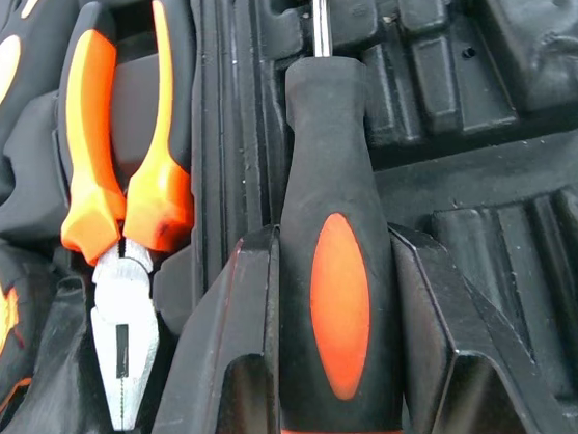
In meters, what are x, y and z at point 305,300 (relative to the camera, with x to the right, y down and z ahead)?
(0.003, 0.016, 0.077)

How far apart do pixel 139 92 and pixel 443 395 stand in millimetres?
134

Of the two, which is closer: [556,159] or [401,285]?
[401,285]

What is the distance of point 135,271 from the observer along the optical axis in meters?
0.120

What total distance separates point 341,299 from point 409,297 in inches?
0.48

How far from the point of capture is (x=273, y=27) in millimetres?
131

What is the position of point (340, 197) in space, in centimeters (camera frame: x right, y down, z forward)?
(1.0, -0.4, 8.3)

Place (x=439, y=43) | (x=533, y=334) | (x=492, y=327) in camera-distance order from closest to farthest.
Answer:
1. (x=492, y=327)
2. (x=533, y=334)
3. (x=439, y=43)

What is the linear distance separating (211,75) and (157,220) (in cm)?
4.8

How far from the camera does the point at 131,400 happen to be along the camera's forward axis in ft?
0.363

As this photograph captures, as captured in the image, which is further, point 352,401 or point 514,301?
point 514,301

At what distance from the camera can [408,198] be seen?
114 mm

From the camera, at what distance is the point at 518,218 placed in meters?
0.100

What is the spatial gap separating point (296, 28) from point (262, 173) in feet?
0.172

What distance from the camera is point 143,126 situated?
14.0cm

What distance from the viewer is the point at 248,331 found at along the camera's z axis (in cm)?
6.2

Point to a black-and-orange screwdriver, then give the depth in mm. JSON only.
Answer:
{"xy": [336, 267], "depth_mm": 77}

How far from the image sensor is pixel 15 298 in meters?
0.125
